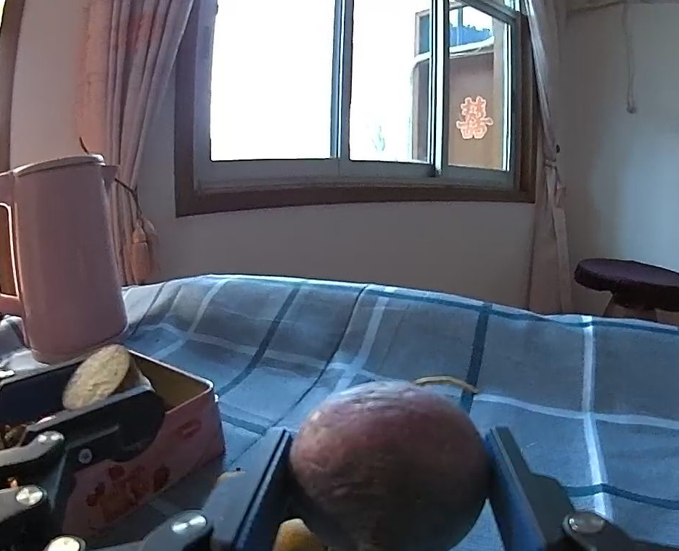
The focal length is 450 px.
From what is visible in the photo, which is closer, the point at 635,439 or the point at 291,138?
the point at 635,439

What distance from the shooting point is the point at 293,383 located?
0.390 m

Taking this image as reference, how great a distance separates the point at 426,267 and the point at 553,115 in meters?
1.170

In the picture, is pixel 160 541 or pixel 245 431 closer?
pixel 160 541

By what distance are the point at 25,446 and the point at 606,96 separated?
2.796 m

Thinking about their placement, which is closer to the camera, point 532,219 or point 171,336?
point 171,336

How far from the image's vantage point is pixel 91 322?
45.7cm

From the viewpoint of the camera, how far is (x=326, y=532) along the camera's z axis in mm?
89

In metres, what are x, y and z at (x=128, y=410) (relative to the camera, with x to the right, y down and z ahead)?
(-0.071, 0.043, 0.131)

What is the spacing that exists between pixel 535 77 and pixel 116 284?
235.9 cm

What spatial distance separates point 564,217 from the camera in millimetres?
2272

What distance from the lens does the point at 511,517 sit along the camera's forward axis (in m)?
0.078

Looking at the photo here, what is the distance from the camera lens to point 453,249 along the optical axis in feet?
6.503

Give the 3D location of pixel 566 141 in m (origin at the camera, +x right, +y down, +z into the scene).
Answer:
(1.321, -0.838, 2.310)

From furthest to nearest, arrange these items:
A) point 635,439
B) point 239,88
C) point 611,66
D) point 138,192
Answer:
point 611,66
point 239,88
point 138,192
point 635,439

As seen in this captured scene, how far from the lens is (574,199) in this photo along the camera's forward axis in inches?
93.60

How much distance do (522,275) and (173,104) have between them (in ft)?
6.558

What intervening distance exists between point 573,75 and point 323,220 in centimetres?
190.5

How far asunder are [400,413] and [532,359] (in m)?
0.315

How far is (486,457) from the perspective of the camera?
0.096 m

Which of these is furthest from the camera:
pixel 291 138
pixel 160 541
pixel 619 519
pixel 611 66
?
pixel 611 66

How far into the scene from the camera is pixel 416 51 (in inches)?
70.48

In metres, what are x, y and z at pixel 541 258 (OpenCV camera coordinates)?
(1.132, -0.115, 2.322)
